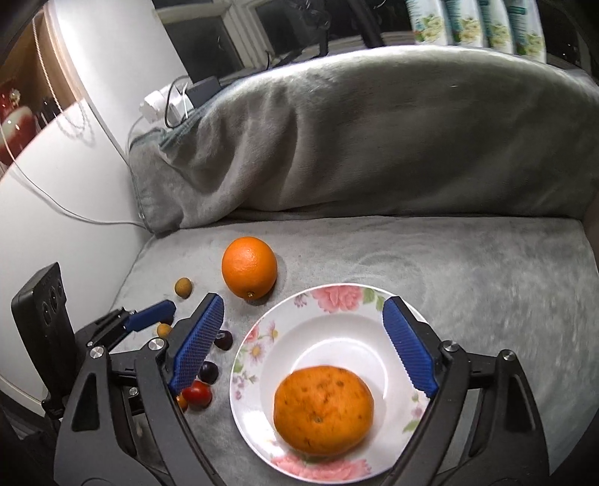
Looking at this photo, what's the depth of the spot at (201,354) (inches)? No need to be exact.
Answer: ~3 inches.
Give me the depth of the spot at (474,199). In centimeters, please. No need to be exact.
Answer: ~21 centimeters.
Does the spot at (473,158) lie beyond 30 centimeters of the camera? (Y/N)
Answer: N.
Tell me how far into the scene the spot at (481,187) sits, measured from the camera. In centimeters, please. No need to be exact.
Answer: ~20 centimeters.
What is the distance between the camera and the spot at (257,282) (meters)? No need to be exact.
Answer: ~0.24 meters.
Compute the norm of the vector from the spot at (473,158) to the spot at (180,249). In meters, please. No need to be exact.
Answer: ~0.47 meters.
